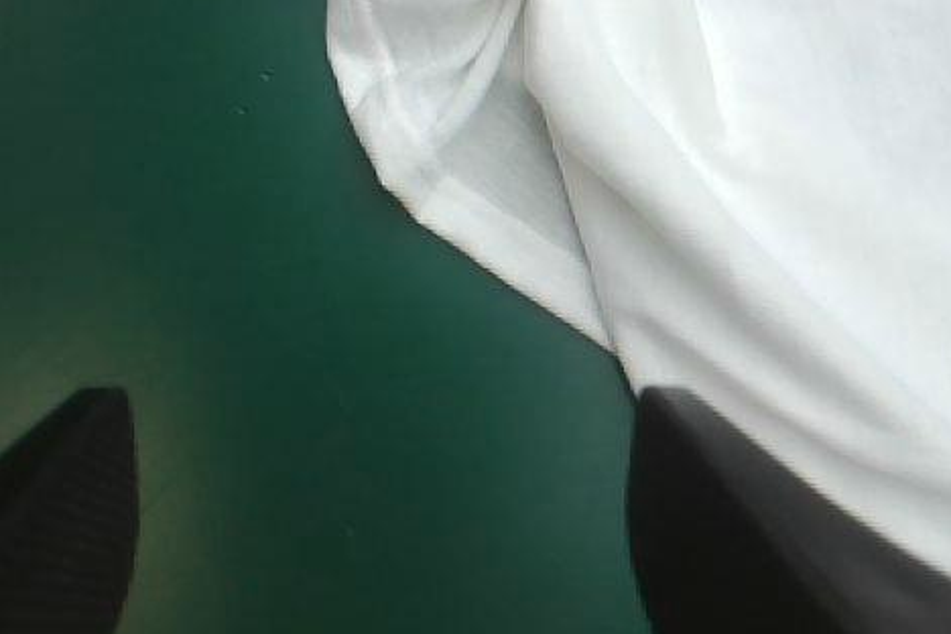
Give the along-axis distance from the fingertip plane to the white cloth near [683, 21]. Give it in mm.
=> 197 millimeters
From the wrist cam's point of view, where is the white cloth relative to the gripper's aim, horizontally and vertically (mm)?
=> 91 millimeters right; 14 millimeters up
